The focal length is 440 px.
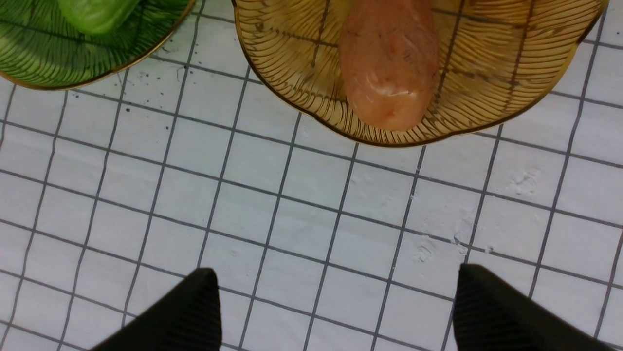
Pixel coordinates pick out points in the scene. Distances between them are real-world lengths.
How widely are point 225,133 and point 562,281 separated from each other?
27.5 centimetres

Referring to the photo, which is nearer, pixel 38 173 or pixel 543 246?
pixel 543 246

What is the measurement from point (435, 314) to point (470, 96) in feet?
0.534

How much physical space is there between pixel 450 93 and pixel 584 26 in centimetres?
9.2

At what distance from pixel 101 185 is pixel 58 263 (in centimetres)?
7.6

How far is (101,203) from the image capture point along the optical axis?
368mm

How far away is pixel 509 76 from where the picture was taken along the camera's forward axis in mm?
321

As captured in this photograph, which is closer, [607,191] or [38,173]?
[607,191]

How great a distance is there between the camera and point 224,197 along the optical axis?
35.3cm

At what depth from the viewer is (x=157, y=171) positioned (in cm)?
36.2

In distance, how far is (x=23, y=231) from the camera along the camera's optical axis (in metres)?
0.378

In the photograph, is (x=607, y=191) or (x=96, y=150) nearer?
(x=607, y=191)

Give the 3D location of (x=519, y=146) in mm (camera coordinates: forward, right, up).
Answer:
(323, 144, 27)

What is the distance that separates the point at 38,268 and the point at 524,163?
0.401 meters

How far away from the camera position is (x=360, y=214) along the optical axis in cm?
33.8

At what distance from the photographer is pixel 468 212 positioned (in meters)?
0.327

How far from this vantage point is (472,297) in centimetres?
10.5

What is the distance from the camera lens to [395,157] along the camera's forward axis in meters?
0.335

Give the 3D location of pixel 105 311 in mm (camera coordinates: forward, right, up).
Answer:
(365, -177, -105)

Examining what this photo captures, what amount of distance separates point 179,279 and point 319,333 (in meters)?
0.120

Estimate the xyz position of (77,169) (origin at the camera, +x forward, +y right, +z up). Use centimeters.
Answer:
(37.2, -20.4, 1.1)
